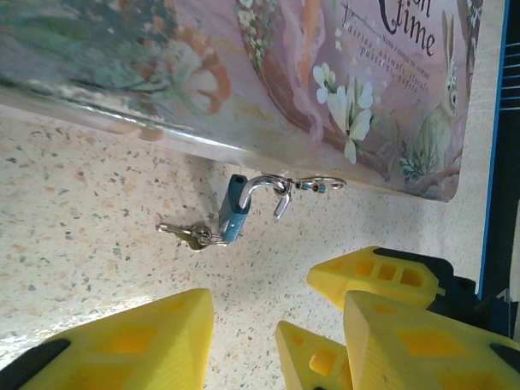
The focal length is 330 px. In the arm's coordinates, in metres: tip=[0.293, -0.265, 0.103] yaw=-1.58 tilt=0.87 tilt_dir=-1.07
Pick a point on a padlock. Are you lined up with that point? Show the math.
Padlock: pixel (233, 216)
Going straight down, the gripper lands at: (141, 244)
Error right in the picture ≈ 0.034 m
Error up in the picture ≈ 0.012 m
Picture right, in the arm's axes = (cos(yaw), sin(yaw)) = (cos(-1.58), sin(-1.58)) = (-0.009, -1.000)
Picture up, in the arm's axes = (-sin(yaw), cos(yaw)) = (1.000, -0.009)
Move = error right · picture right + error up · picture up = 0.034 · (-0.009, -1.000) + 0.012 · (1.000, -0.009) = (0.012, -0.034) m
Target = tip + move = (0.293, -0.265) + (0.012, -0.034) = (0.305, -0.299) m
Length of the move = √(0.012² + (-0.034)²) = 0.036 m
Lined up (within 0.02 m)? 0.036 ≥ 0.02, so no
